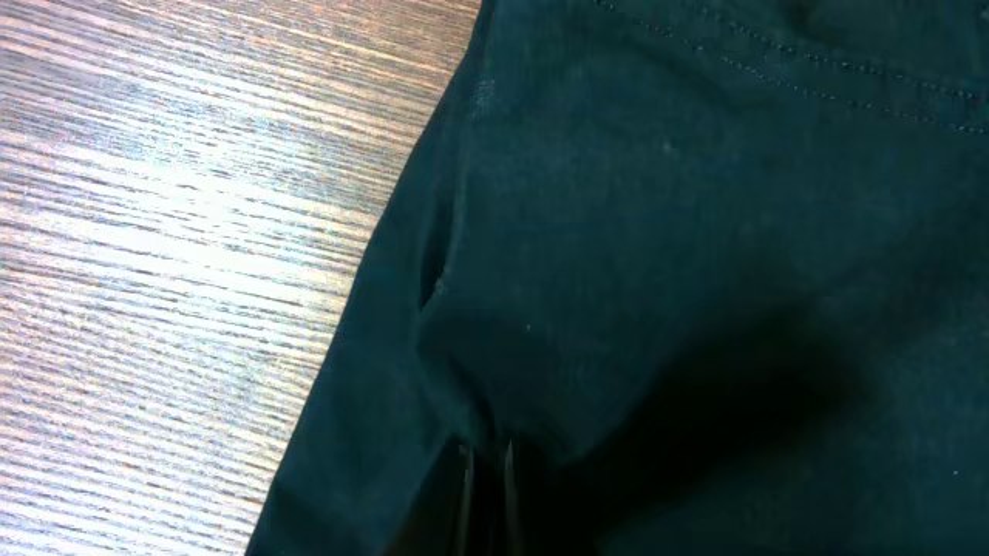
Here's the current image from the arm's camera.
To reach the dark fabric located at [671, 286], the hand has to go right.
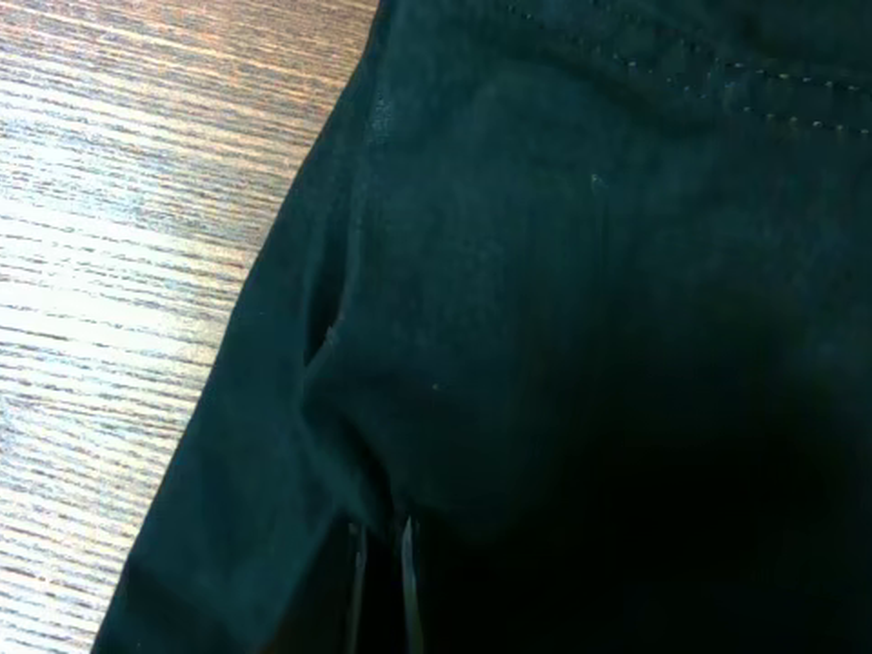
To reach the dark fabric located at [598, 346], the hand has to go right.
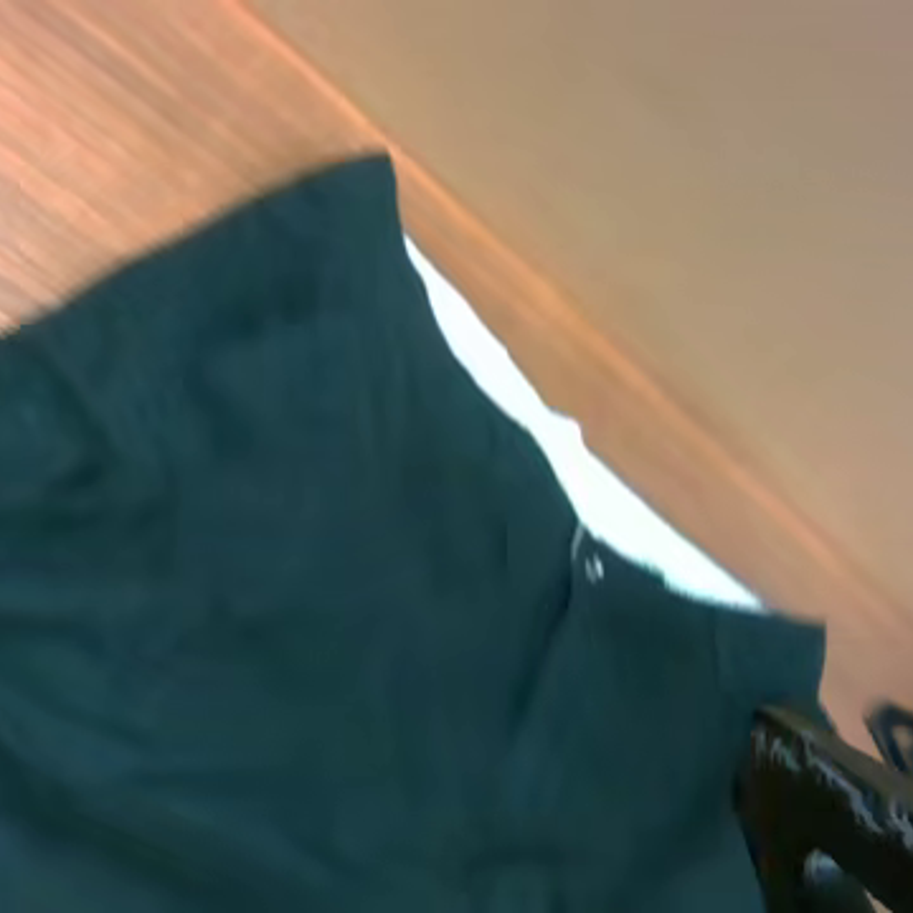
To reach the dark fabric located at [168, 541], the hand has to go left.
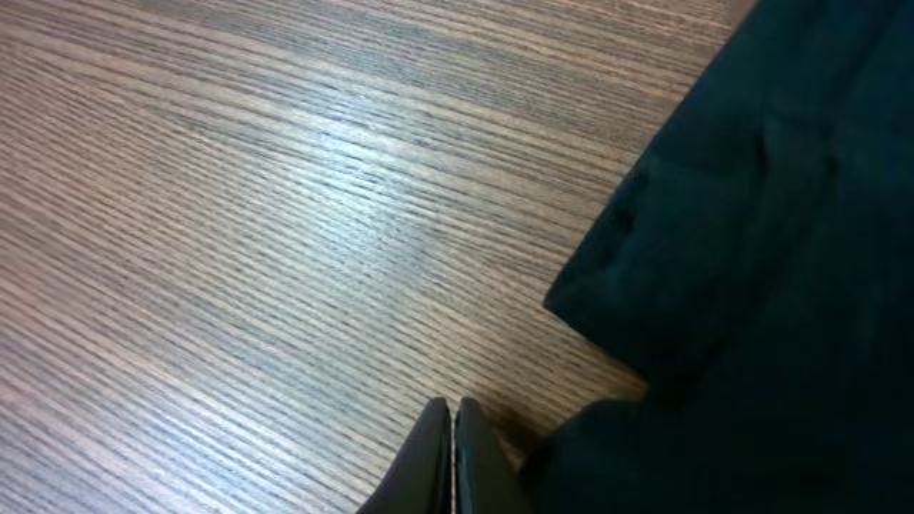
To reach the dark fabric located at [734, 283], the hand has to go right.
